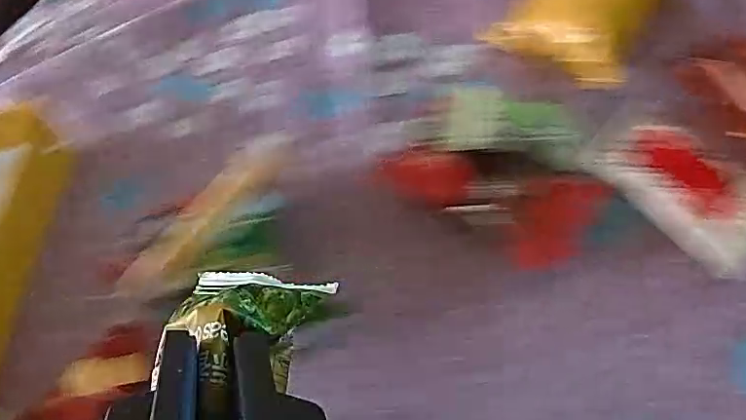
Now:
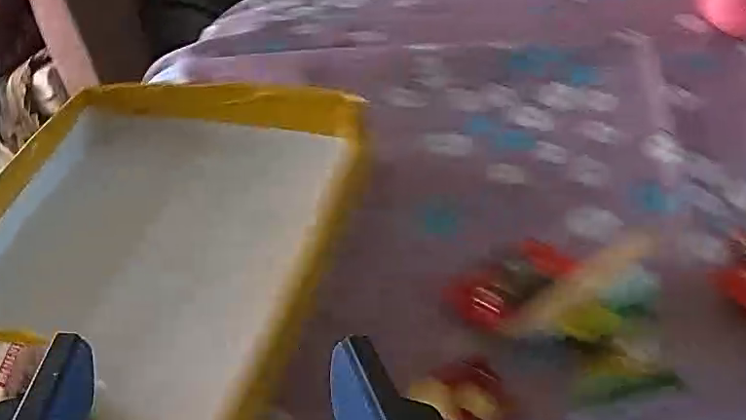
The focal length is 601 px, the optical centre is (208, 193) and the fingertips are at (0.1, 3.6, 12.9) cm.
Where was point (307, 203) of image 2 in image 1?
out of view
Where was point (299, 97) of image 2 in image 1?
out of view
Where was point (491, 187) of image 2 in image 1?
[166, 147]
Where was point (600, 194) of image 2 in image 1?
[271, 117]
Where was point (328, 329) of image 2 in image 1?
[25, 329]
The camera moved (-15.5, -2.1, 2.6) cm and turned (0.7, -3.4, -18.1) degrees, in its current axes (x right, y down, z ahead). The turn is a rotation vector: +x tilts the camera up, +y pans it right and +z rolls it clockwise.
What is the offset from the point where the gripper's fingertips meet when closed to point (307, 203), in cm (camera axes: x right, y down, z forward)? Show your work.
Same point in image 1: out of view, so can't triangulate
Estimated depth ≈ 34.8 cm
Right of the camera = (x − centre x) × depth / focal length = (307 − 208) × 34.8 / 601 = 5.7 cm
Down from the camera = (y − centre y) × depth / focal length = (203 − 193) × 34.8 / 601 = 0.6 cm
Offset = (right, down, depth) − fingertips = (5.7, 0.6, 34.8) − (0.1, 3.6, 12.9) = (5.6, -3.0, 21.9) cm
Between the fingers? no
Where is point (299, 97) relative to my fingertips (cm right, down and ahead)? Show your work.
Same point in image 1: out of view, so can't triangulate
Estimated depth ≈ 36.9 cm
Right of the camera ≈ 5.7 cm
Down from the camera ≈ -6.0 cm
Offset = (right, down, depth) − fingertips = (5.7, -6.0, 36.9) − (0.1, 3.6, 12.9) = (5.6, -9.6, 24.0) cm
Between the fingers? no
